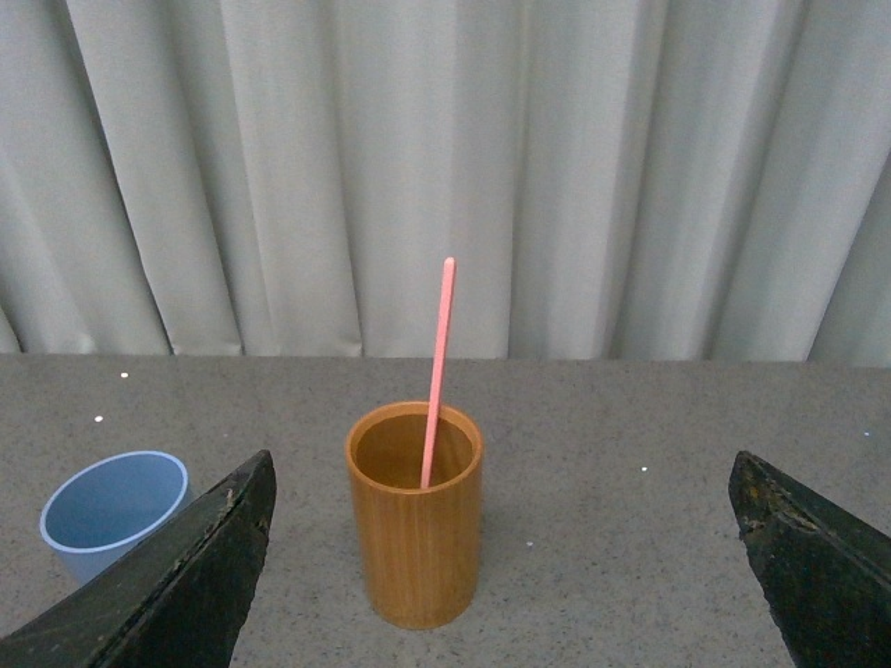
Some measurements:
**Question:** how far r the fingers from the blue cup
Answer in mm. Answer in a sentence.
**Answer:** The separation between the fingertips and the blue cup measures 348 millimeters.

